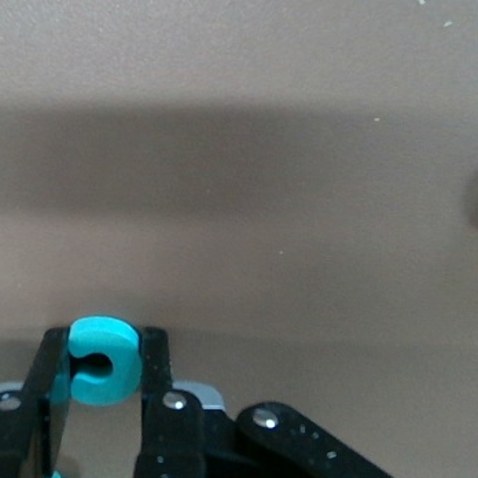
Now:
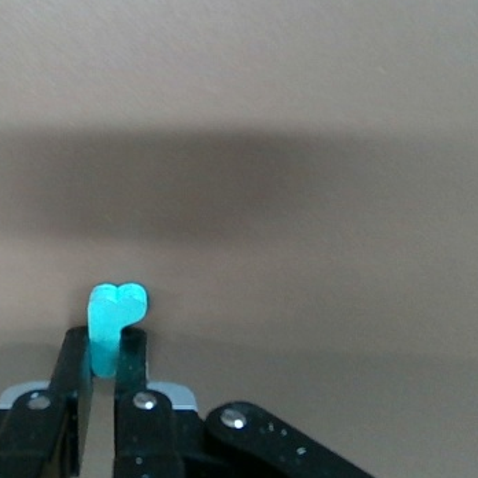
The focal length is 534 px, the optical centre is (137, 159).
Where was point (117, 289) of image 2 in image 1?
hidden
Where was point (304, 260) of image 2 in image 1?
hidden
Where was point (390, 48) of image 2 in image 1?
[287, 235]
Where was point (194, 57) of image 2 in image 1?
[105, 244]
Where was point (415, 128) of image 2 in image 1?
[312, 302]
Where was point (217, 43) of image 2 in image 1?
[127, 232]
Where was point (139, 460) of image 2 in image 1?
on the gripper
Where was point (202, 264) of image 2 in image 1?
[120, 422]
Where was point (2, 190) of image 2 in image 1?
out of view
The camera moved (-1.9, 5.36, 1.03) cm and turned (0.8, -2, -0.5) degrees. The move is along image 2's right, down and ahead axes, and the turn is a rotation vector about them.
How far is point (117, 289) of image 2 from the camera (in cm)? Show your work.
In image 1: hidden, so can't triangulate
Depth by eye ≈ 15.4 cm
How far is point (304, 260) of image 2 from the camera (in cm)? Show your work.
In image 1: hidden, so can't triangulate
Depth by eye ≈ 15.3 cm
